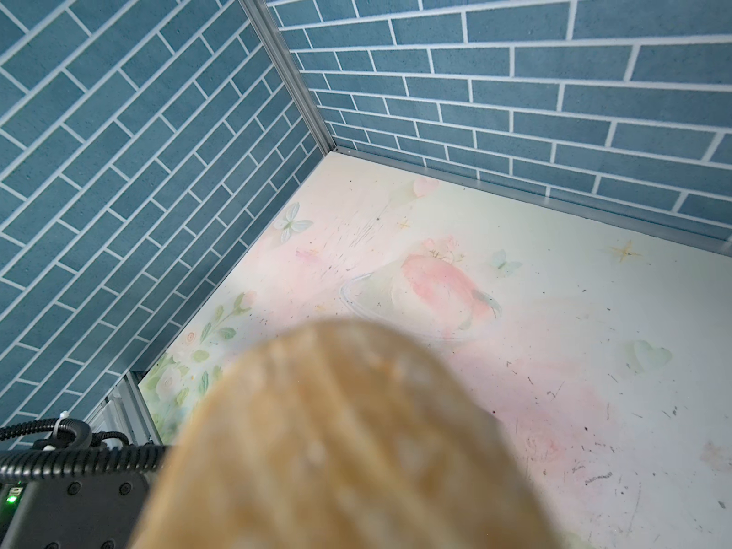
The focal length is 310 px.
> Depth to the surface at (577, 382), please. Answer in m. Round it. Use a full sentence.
The distance between the lens and the surface at (577, 382) is 0.39 m.
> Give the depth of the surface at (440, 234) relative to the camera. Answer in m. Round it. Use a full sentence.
The estimated depth of the surface at (440, 234) from the camera is 0.57 m.
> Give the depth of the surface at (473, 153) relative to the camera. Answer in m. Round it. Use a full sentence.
From where the picture was taken, the surface at (473, 153) is about 0.58 m away.
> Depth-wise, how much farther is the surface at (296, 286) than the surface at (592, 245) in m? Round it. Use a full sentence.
From the viewpoint, the surface at (296, 286) is farther than the surface at (592, 245) by approximately 0.16 m.
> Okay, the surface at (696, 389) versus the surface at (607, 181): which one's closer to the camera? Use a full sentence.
For the surface at (696, 389) versus the surface at (607, 181), closer to the camera is the surface at (696, 389).
